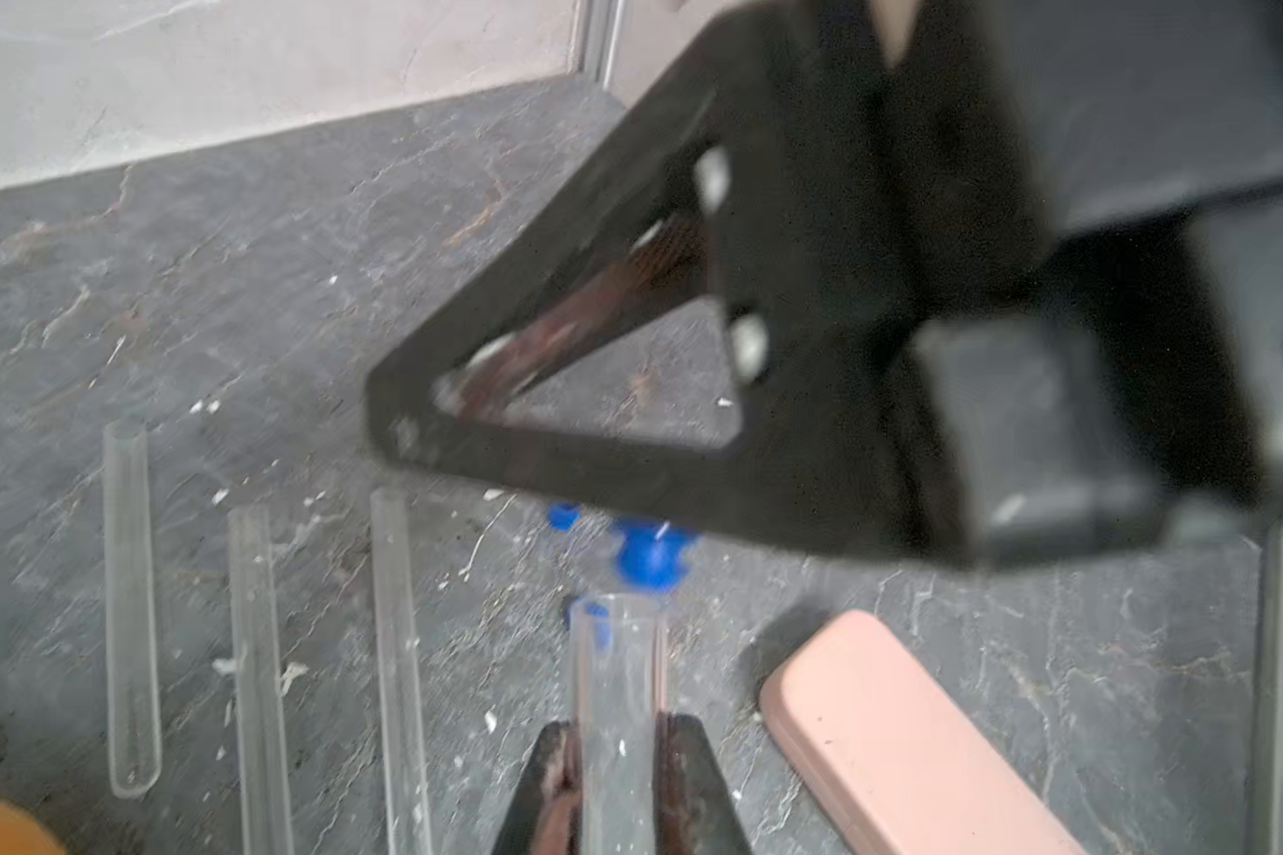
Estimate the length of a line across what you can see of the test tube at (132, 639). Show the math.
True size ≈ 15.7 cm
Edge pixels: (128, 420), (135, 797)
Apparent size = √((135 − 128)² + (797 − 420)²) = 377 px
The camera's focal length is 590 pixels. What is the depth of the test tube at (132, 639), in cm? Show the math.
Depth = focal length × true size ÷ apparent size = 590 × 15.7 ÷ 377 = 24.6 cm
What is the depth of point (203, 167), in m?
0.408
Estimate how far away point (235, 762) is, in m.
0.214
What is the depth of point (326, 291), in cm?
36.3
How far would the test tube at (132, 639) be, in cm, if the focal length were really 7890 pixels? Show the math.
Depth = focal length × true size ÷ apparent size = 7890 × 15.7 ÷ 377 = 328.6 cm
